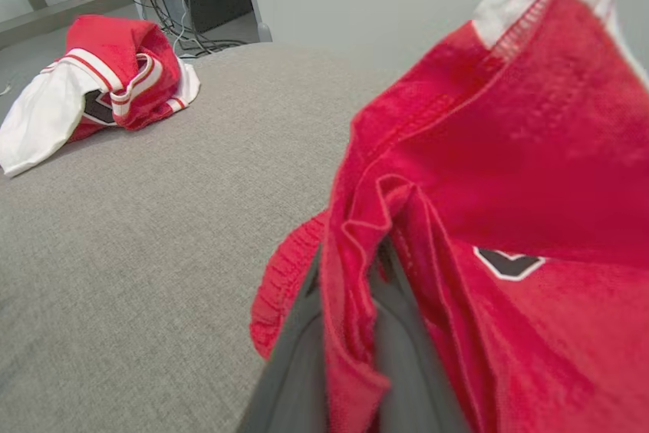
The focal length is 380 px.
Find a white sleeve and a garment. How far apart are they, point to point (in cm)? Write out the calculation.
White sleeve: pixel (40, 122), depth ~ 32.4 cm
Garment: pixel (119, 82), depth ~ 31.4 cm
Offset across the image ~ 8.3 cm
Depth offset = 32.4 - 31.4 = 1.0 cm
Straight-line distance = sqrt(offset across the image**2 + depth offset**2) = sqrt(8.3**2 + 1.0**2) = 8.4 cm
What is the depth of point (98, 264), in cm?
22.2
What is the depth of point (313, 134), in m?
0.298
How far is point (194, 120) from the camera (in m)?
0.340
